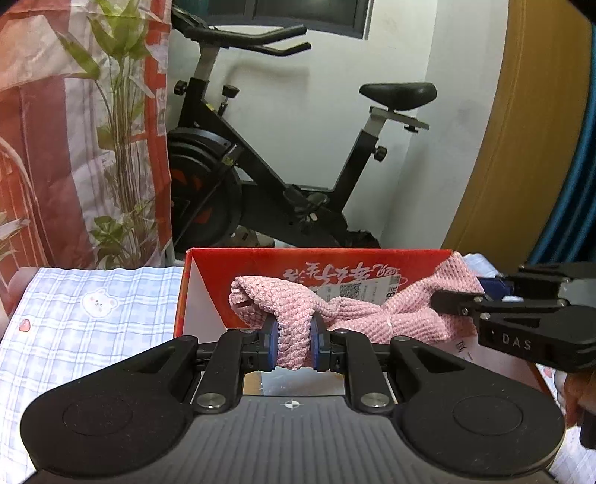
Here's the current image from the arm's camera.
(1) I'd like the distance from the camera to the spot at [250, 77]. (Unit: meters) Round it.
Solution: around 0.95 meters
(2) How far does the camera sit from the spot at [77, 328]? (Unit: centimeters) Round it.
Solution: around 27 centimeters
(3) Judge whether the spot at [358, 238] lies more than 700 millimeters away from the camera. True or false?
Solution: true
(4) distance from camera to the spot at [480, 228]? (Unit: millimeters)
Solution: around 606 millimeters
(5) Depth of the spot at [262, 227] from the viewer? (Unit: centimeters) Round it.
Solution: around 108 centimeters
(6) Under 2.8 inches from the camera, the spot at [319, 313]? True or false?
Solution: false
